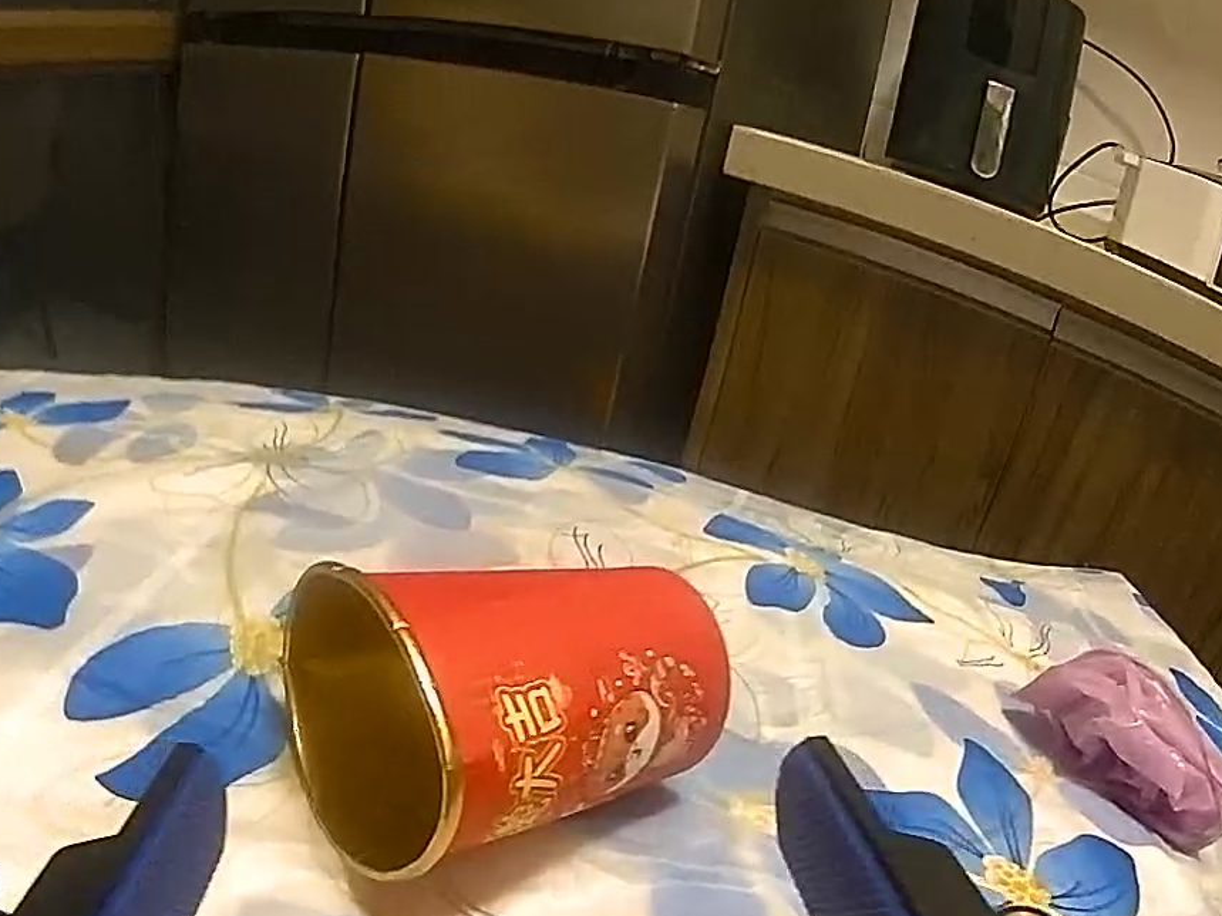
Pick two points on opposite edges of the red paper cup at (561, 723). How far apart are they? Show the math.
Real size ~ 10.3 cm
Endpoints: (288, 720), (724, 726)
Size in pixels = sqrt((724 - 288)**2 + (726 - 720)**2) = 436 px
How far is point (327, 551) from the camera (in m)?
0.286
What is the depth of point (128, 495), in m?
0.295
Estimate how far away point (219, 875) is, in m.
0.169
